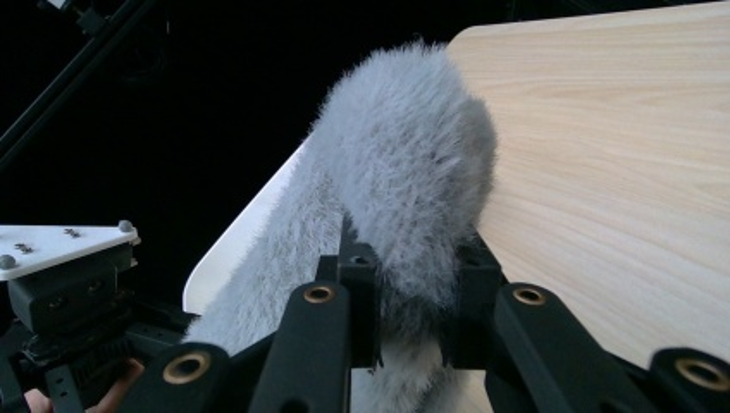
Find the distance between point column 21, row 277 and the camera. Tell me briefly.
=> 0.188 meters or so.
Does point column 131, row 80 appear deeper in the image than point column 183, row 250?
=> No.
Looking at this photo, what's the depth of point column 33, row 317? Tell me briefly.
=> I'd estimate 0.190 meters.
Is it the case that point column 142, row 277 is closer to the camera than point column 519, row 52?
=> No.
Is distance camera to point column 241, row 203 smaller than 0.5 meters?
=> No.
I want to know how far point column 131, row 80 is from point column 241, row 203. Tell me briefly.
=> I get 0.414 meters.
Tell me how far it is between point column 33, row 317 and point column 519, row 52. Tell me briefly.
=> Roughly 0.512 meters.
